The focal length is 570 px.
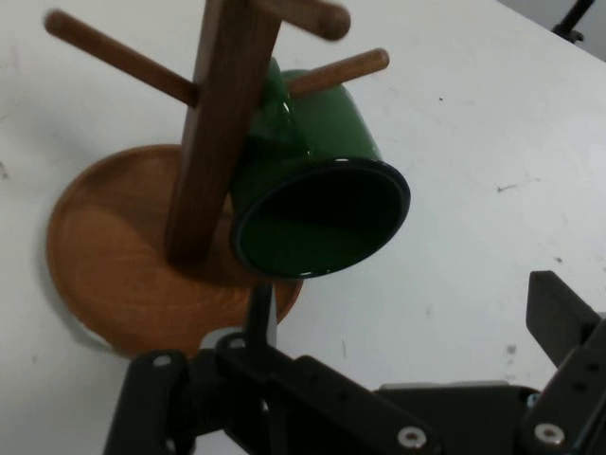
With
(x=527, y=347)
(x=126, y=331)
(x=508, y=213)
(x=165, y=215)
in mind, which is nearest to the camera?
(x=126, y=331)

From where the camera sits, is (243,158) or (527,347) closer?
(243,158)

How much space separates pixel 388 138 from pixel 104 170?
0.762ft

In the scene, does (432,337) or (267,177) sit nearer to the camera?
(267,177)

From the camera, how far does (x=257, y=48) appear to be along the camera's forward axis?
21.0 cm

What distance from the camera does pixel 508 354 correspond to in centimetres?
37.9

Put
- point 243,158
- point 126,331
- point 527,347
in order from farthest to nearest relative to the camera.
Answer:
point 527,347 > point 126,331 > point 243,158

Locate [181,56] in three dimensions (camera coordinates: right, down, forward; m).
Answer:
(-0.094, -0.131, 0.444)

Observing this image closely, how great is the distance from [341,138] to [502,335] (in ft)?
0.714

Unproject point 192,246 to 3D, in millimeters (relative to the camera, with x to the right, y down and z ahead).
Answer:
(-60, 11, 312)

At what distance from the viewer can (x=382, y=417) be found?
3.96 inches

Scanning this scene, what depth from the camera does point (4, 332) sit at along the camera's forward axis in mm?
293

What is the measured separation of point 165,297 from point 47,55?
0.689ft

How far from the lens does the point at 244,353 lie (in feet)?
0.439

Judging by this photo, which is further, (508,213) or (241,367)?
(508,213)

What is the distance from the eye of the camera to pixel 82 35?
196 millimetres

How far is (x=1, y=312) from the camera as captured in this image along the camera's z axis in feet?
0.977

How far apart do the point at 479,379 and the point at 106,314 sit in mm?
227

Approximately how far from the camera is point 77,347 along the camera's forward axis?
0.297m

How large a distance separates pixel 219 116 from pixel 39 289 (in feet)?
0.499

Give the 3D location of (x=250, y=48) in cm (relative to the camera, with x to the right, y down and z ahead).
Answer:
(-1.9, -6.5, 21.0)

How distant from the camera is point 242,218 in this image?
251 millimetres

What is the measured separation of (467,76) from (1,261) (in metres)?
0.435
